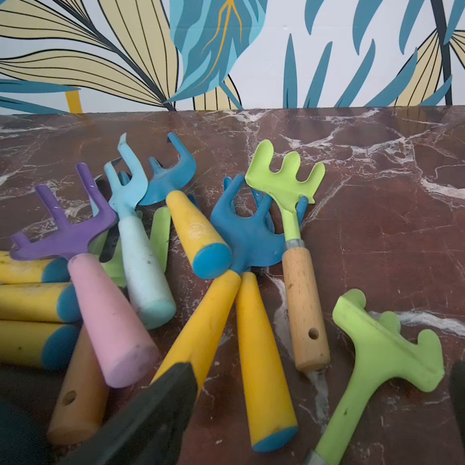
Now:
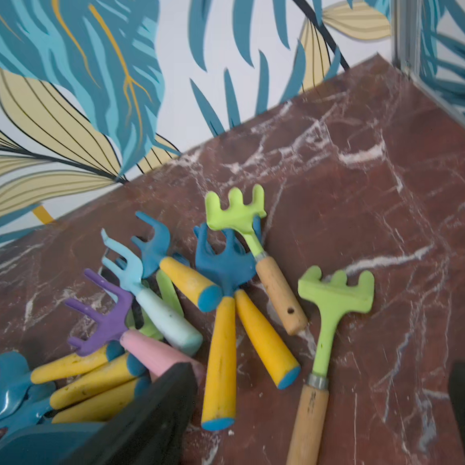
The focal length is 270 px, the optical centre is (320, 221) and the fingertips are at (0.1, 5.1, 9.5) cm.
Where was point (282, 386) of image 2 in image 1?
[260, 448]
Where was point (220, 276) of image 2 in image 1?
[235, 242]
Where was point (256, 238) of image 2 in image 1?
[296, 220]
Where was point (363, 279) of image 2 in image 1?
[425, 339]
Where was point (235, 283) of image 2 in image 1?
[250, 261]
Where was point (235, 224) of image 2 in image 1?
[277, 195]
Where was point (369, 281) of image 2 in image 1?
[436, 347]
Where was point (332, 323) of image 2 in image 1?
[371, 384]
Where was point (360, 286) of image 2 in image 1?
[423, 348]
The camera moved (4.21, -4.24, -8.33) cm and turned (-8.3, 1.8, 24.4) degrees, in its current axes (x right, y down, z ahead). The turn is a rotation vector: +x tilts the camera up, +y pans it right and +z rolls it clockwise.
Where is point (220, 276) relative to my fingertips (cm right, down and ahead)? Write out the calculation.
Same point in image 1: (235, 242)
Lens distortion: small, but non-square pixels can throw off triangulation
Depth by eye ≈ 29.9 cm
Right of the camera ≈ -11.0 cm
Down from the camera ≈ 5.6 cm
Offset = (right, down, depth) - fingertips = (-11.0, 5.6, 29.9) - (0.1, 5.1, 9.5) = (-11.1, 0.5, 20.4) cm
Between the fingers? no
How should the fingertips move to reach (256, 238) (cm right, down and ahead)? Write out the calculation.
Same point in image 1: (296, 220)
Lens distortion: small
Corrected for the turn = (296, 220) rotated by (8.3, -1.8, -24.4) degrees = (281, 194)
Disparity in y = 194 - 238 = -44 px
Pixels from centre = 194 - 221 = -27 px
Depth = (focal length * move down - pixels from centre * move ahead) / disparity = (270 * (-4.24) - (-27) * (-8.33)) / (-44) = (-1144.8 - 224.91) / (-44) = -1369.71 / (-44) = 31.1 cm
Right of the camera = (x - centre x) * depth / focal length = (256 - 320) * 31.1 / 270 = -7.4 cm
Down from the camera = (y - centre y) * depth / focal length = (238 - 221) * 31.1 / 270 = 2.0 cm
Offset = (right, down, depth) - fingertips = (-7.4, 2.0, 31.1) - (0.1, 5.1, 9.5) = (-7.5, -3.1, 21.6) cm
Between the fingers? no
